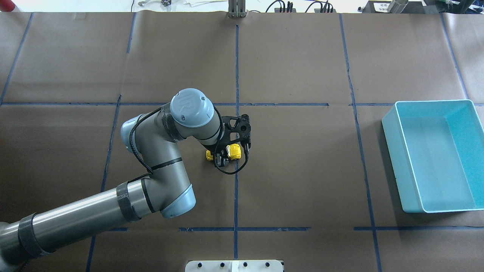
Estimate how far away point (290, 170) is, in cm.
81.8
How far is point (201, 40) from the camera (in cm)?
98.9
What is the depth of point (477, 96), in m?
0.911
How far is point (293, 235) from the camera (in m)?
0.753
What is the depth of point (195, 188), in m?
0.796
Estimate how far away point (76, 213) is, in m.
0.487
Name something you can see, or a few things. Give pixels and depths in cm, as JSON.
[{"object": "red fire extinguisher", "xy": [5, 5], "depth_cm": 114.1}, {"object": "aluminium frame post", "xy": [236, 8], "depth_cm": 99.0}, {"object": "turquoise plastic bin", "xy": [436, 147], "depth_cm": 83.9}]
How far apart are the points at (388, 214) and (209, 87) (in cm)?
69.3
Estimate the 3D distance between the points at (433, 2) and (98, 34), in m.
1.424
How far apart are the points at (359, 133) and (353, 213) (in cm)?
25.6
